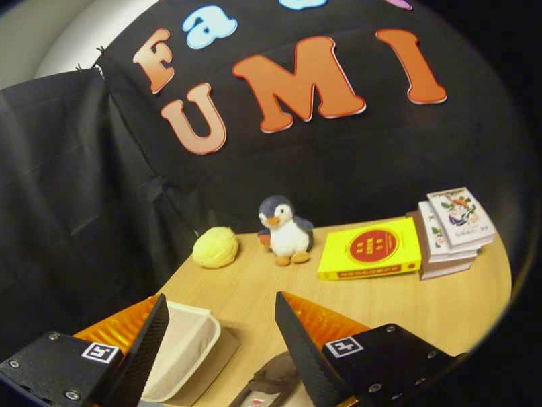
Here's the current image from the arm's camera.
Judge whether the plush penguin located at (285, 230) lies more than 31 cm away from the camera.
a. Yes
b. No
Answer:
a
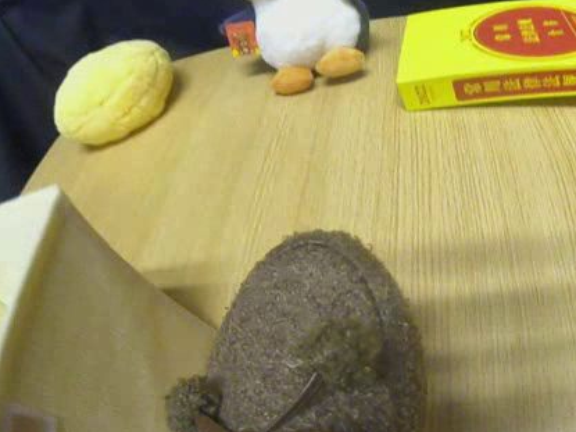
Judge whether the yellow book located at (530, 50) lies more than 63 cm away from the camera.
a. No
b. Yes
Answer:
a
